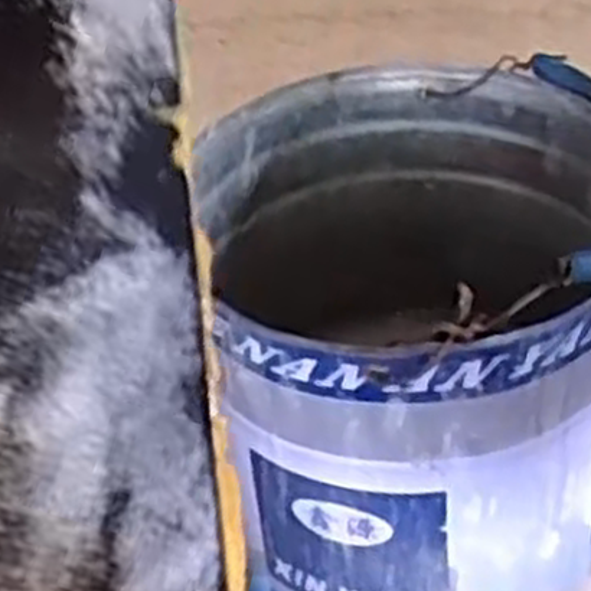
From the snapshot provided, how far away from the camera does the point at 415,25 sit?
4.841 ft

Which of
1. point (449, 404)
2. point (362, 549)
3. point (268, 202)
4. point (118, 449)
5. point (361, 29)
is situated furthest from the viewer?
point (361, 29)

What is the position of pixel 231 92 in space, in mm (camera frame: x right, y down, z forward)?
(-80, -253, 1390)

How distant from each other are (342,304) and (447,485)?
264 millimetres

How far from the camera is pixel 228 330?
0.55 metres

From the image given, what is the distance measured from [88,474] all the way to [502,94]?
0.63 meters

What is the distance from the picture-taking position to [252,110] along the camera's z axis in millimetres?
676

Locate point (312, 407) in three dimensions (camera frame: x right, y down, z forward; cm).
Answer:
(0.8, 5.3, 54.7)

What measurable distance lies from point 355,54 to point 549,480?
0.96 meters

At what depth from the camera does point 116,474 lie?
0.10 metres

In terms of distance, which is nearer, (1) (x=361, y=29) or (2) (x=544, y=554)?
(2) (x=544, y=554)

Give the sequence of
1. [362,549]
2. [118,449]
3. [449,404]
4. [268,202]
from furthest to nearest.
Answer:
[268,202] → [362,549] → [449,404] → [118,449]

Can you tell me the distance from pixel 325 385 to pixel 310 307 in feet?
0.91

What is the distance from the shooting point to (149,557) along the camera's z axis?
3.83 inches

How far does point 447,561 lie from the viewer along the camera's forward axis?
23.68 inches

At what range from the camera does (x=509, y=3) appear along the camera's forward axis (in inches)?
58.62

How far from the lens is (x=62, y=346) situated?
0.342 ft

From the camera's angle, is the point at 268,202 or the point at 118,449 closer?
the point at 118,449

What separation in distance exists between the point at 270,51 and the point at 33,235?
132.5cm

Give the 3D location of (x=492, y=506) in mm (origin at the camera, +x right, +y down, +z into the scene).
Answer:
(101, 108, 587)

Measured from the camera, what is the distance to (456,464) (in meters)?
0.56

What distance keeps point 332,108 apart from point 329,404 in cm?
24.3
